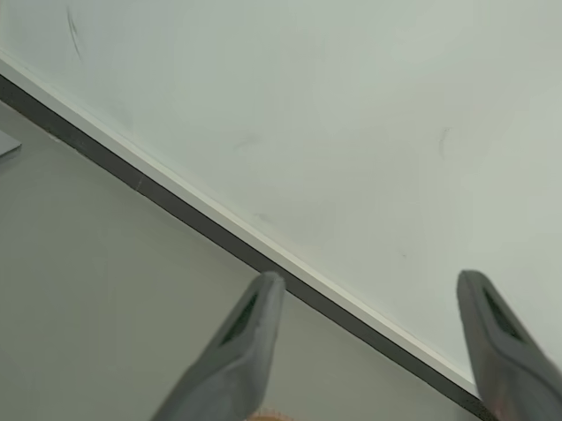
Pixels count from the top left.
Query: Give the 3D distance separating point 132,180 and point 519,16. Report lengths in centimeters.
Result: Just about 59.2cm.
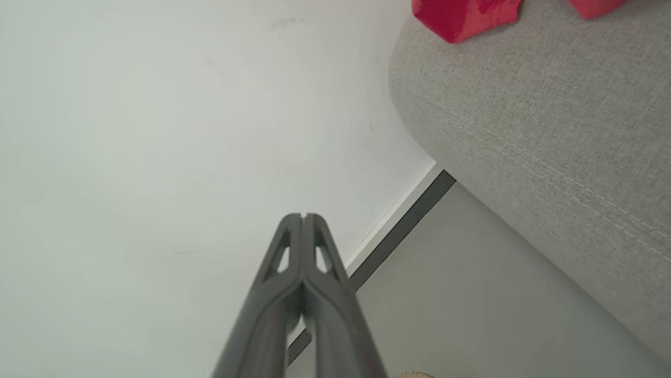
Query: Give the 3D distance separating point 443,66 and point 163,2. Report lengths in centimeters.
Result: Just about 38.2cm.
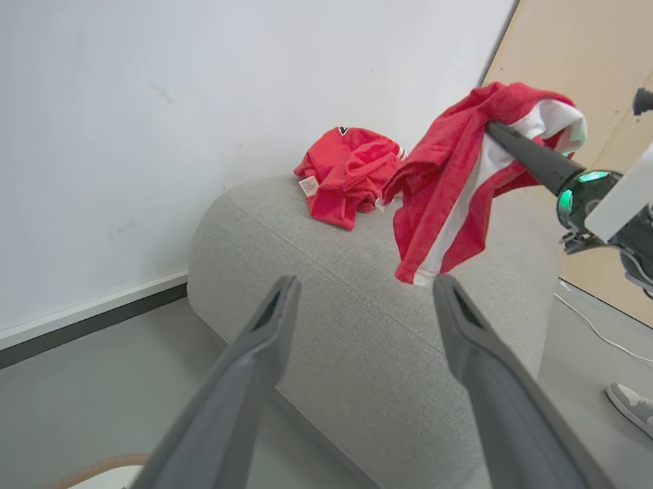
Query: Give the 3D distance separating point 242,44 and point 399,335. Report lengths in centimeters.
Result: Just about 54.3cm.
